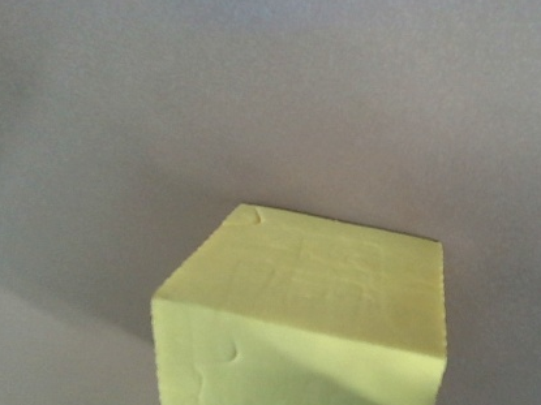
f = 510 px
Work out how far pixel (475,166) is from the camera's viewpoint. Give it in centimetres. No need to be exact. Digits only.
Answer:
14
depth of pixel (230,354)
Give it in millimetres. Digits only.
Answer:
107
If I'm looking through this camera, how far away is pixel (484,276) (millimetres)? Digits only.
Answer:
146
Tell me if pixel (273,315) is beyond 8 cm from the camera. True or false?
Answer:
True
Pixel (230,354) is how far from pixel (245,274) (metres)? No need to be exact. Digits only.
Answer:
0.02
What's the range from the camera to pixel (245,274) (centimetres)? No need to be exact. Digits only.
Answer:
12
